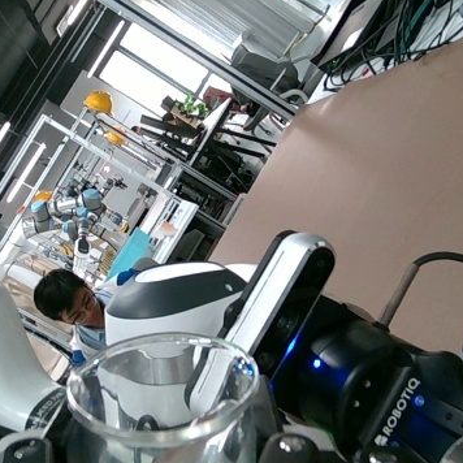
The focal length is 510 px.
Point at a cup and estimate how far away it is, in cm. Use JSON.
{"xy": [160, 402], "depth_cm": 15.9}
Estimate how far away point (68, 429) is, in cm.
12.6
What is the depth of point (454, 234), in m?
0.521
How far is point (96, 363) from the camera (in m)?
0.151
